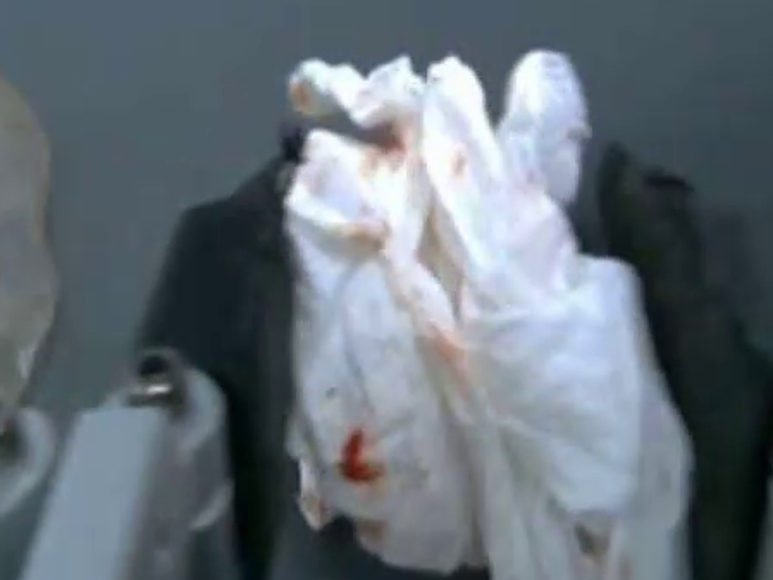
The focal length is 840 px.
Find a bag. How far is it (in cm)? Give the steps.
Location: (567, 463)
Endpoints: (295, 416), (666, 395)
Size in the image = √((666 - 295)² + (416 - 395)²) = 372 px
Physical size ≈ 4.3 cm
Depth = focal length × physical size / size in the image = 840 × 4.3 / 372 = 9.7 cm
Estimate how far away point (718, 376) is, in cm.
8.6
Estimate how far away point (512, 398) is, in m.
0.091
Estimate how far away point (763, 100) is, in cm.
15.5
